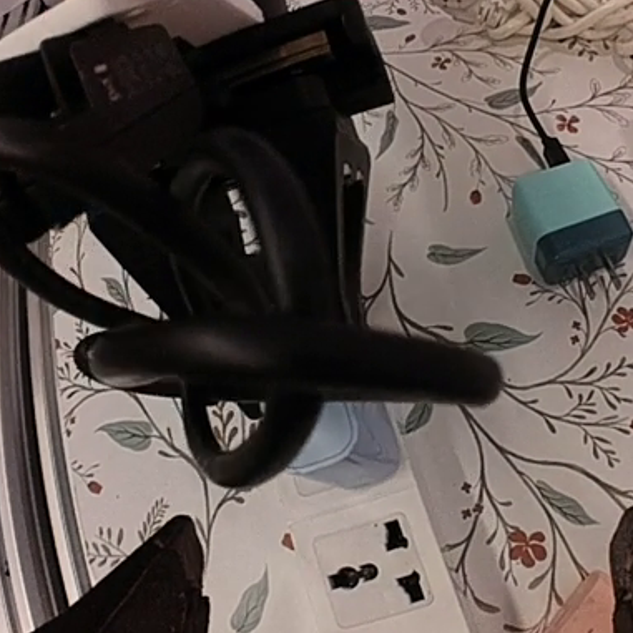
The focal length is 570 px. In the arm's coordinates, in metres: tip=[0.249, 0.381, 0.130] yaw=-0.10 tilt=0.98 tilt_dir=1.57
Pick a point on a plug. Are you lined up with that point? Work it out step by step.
Plug: pixel (572, 231)
Spot straight below the gripper: (447, 552)
Gap right in the image ≈ 0.058 m
Gap up in the image ≈ 0.121 m
Image right, in the arm's axes = (cos(yaw), sin(yaw)) = (cos(-0.10), sin(-0.10)) = (0.995, -0.100)
Image up, in the arm's axes = (-sin(yaw), cos(yaw)) = (0.100, 0.995)
Move = gap right · image right + gap up · image up = 0.058 · (0.995, -0.100) + 0.121 · (0.100, 0.995) = (0.070, 0.115) m
New position = tip + move = (0.249, 0.381) + (0.070, 0.115) = (0.319, 0.496) m
Length of the move = √(0.070² + 0.115²) = 0.135 m
Lined up (within 0.02 m)? 0.135 ≥ 0.02, so no
